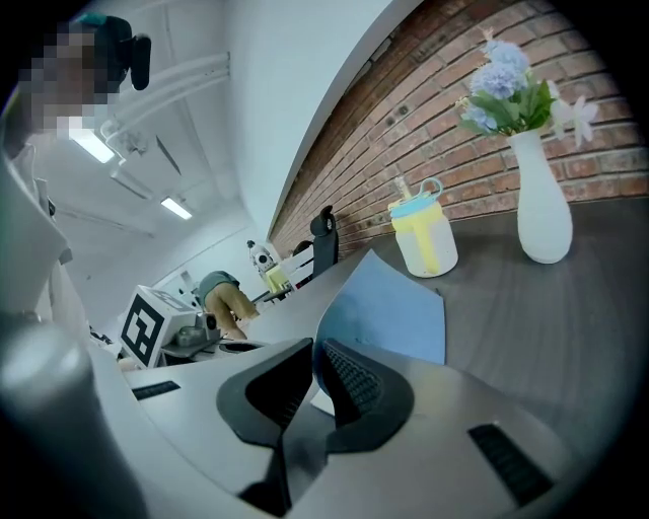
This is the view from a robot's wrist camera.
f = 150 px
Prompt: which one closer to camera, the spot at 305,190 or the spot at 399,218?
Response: It looks like the spot at 399,218 is nearer.

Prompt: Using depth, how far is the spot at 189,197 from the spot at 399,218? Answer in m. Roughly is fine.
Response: My estimate is 4.2 metres.

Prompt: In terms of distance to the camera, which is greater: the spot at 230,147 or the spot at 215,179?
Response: The spot at 215,179 is farther.

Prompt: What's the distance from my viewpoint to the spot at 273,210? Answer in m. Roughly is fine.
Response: The spot at 273,210 sits about 1.9 metres away.

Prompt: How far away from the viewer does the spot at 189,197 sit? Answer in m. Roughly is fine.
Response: Looks like 2.6 metres.

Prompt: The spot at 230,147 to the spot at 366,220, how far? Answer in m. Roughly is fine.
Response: Around 2.8 metres.

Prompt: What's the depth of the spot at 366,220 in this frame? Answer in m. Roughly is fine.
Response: Approximately 0.9 metres.

